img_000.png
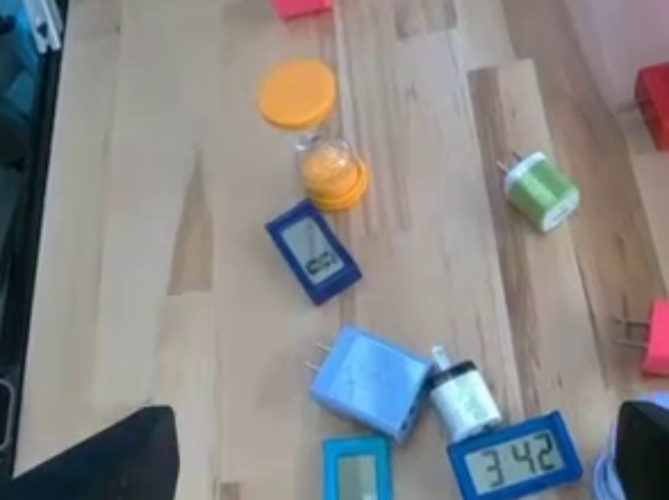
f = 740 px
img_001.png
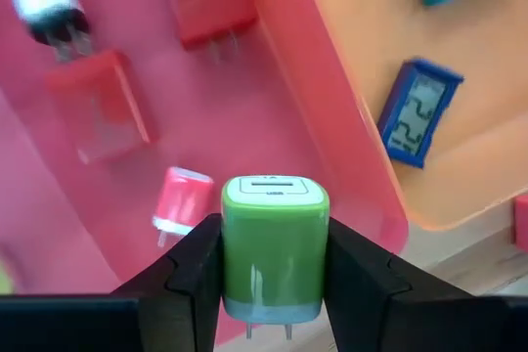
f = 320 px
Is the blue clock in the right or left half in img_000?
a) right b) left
a
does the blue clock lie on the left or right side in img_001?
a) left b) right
b
